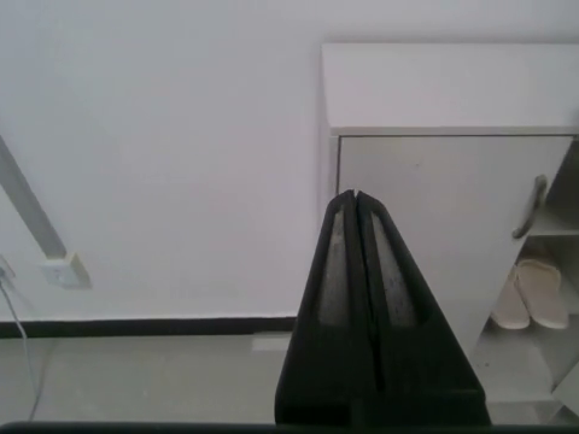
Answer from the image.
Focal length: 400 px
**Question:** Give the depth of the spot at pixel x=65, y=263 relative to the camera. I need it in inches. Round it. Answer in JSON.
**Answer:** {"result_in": 33}

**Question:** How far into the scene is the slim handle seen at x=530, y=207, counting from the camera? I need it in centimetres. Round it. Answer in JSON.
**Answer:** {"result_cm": 41}

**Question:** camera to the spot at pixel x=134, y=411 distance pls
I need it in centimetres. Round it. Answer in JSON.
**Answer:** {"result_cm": 90}

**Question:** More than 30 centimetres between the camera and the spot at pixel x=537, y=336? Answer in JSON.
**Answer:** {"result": true}

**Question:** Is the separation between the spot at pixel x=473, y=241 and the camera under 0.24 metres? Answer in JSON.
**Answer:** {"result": false}

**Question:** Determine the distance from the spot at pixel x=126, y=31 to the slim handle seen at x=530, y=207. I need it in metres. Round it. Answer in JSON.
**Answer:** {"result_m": 0.56}

